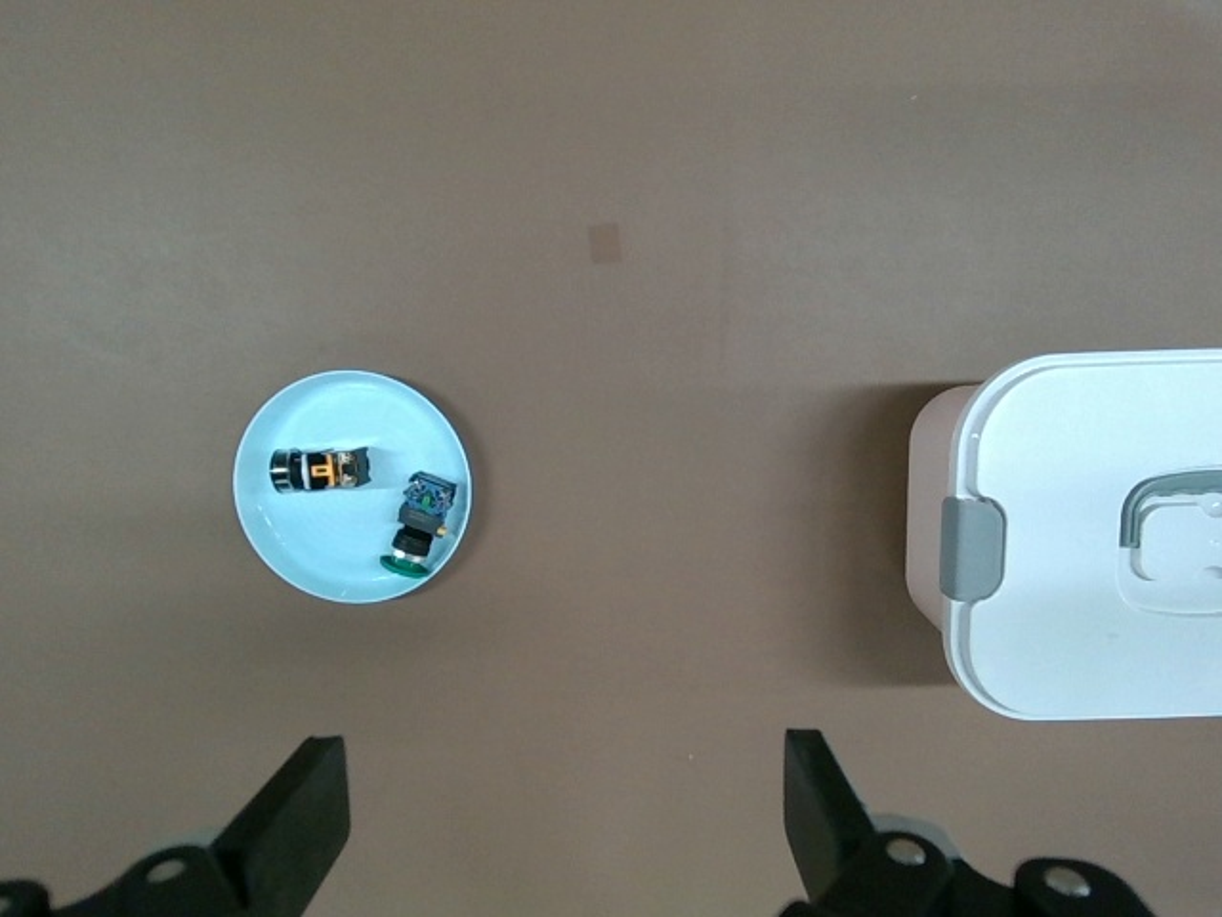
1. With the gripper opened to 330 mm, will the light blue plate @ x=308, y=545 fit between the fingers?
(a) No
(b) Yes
b
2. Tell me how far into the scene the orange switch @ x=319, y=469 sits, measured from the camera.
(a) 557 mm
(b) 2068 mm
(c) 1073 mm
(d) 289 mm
a
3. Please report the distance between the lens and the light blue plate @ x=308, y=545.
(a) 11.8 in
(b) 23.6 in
b
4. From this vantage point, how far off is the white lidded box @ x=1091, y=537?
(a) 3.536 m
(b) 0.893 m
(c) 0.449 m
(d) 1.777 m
c
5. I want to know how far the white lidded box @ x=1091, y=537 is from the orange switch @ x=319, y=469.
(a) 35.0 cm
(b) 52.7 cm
b
